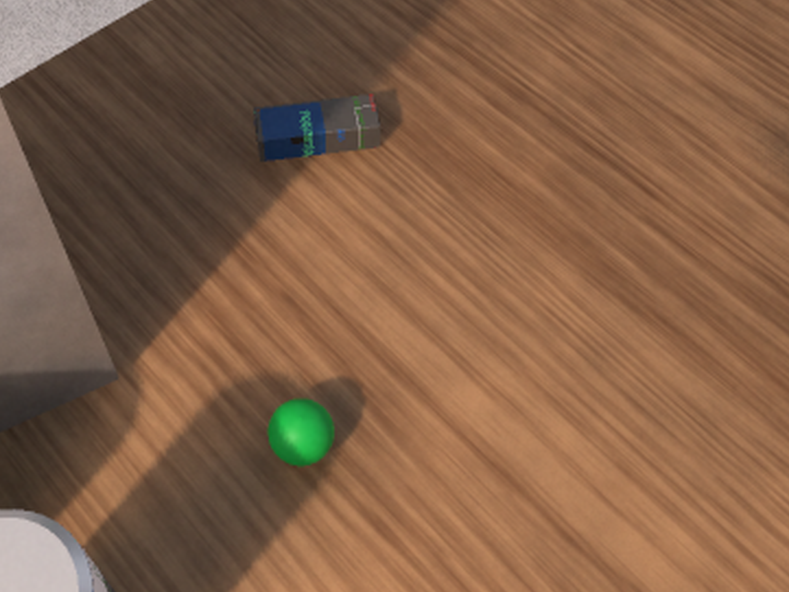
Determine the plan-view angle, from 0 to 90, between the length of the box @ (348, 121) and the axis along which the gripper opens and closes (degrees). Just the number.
9
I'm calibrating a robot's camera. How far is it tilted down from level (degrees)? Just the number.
60
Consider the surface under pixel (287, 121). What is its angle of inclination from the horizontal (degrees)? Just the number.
0
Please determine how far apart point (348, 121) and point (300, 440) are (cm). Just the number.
20.0
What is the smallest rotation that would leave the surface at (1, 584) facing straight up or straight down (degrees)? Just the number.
0
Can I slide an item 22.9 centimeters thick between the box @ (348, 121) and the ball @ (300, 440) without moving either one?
No
